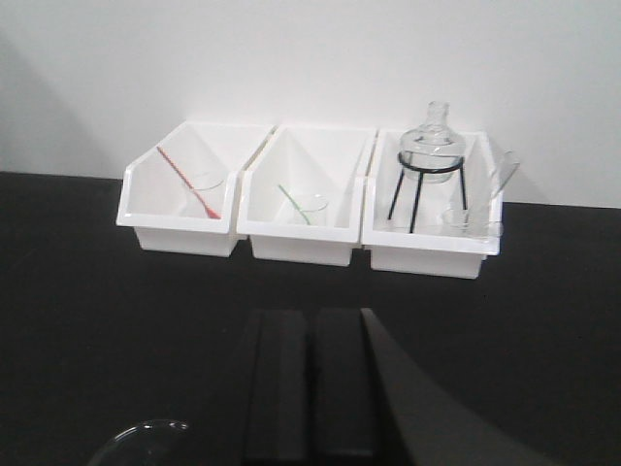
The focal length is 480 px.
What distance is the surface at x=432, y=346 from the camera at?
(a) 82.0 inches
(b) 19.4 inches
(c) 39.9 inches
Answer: (b) 19.4 inches
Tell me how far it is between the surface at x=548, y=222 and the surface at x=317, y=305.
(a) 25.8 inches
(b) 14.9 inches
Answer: (b) 14.9 inches
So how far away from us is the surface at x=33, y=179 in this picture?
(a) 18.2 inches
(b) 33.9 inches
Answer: (b) 33.9 inches
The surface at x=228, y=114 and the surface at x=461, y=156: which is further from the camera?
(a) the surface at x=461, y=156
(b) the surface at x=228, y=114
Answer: (b) the surface at x=228, y=114
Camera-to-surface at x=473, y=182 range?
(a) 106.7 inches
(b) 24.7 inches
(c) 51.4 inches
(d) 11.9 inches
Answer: (b) 24.7 inches
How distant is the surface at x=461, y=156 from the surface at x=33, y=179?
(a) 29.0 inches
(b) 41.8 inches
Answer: (a) 29.0 inches
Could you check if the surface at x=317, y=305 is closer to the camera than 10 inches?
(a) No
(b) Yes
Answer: (a) No
